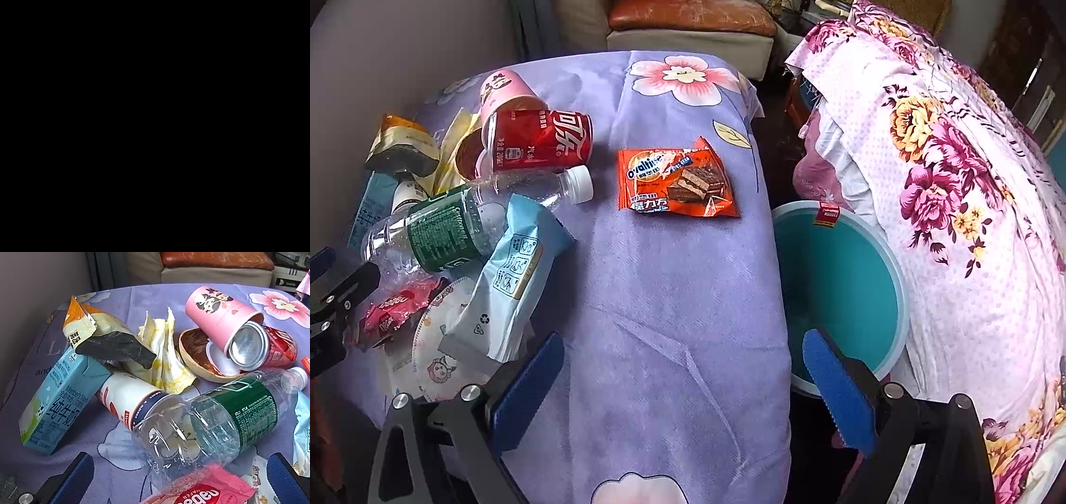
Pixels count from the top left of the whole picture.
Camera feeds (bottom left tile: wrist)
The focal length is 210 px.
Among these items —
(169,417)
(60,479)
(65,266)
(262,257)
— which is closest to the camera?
(60,479)

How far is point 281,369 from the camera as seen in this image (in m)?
0.218

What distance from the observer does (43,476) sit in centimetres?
19.6

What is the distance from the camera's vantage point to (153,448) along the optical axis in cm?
13.7

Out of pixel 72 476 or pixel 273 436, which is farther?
pixel 273 436

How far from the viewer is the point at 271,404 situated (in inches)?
6.46

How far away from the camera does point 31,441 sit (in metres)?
0.190

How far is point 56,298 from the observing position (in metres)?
0.632

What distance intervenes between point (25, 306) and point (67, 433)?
409mm

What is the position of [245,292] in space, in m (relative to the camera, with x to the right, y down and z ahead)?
(0.199, -0.198, 0.424)

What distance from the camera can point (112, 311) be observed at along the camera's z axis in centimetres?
40.4

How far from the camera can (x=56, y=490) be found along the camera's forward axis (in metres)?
0.072

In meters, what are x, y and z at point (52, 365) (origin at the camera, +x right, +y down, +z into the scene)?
(-0.169, -0.023, 0.321)

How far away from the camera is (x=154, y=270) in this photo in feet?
3.259

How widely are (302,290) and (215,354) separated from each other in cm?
73.3

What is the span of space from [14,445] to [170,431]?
0.218m

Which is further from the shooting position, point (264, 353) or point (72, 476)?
point (264, 353)

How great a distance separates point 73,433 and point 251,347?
8.74 inches

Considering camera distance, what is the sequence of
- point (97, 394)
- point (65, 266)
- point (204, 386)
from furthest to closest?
1. point (65, 266)
2. point (204, 386)
3. point (97, 394)

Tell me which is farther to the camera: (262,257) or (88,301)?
(262,257)

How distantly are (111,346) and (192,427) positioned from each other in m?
0.112

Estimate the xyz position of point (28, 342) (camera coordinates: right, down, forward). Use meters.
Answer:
(-0.322, -0.095, 0.467)

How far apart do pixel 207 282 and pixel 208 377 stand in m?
0.980
